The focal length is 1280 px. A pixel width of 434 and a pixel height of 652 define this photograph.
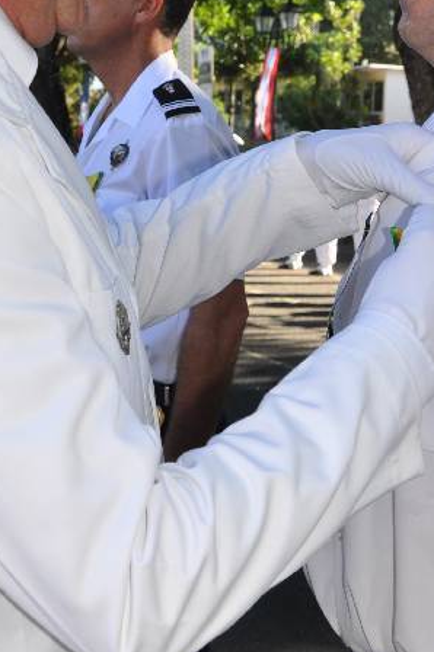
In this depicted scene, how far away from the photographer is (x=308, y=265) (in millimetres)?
21124

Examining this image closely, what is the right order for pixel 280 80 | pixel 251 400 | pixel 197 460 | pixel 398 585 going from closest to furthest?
1. pixel 197 460
2. pixel 398 585
3. pixel 251 400
4. pixel 280 80

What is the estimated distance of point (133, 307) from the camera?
1.70 meters

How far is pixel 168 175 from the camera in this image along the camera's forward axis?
3670 millimetres

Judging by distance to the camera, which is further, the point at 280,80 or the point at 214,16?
the point at 280,80

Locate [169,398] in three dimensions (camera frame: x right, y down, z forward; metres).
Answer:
(-0.13, 0.20, 3.67)

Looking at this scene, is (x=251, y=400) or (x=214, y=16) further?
(x=214, y=16)

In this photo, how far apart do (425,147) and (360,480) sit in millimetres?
1015

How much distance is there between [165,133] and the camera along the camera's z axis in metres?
3.70

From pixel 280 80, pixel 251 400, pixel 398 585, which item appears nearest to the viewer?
pixel 398 585

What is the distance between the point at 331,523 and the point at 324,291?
1578 centimetres

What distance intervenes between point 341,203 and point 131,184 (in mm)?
1546

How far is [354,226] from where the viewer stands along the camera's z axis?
8.36 ft

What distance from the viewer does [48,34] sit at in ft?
5.62

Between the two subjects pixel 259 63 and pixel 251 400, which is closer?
pixel 251 400

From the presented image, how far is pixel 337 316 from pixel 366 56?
7603cm

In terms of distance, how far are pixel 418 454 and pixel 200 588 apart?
334mm

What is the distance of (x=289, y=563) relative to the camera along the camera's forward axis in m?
1.32

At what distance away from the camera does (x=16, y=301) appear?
4.09ft

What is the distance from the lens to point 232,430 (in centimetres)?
138

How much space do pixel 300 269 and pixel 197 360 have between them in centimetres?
1717

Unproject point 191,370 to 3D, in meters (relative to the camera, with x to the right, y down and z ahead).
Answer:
(-0.07, 0.12, 3.53)

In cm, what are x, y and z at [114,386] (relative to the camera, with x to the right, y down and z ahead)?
(-10, 6, 128)
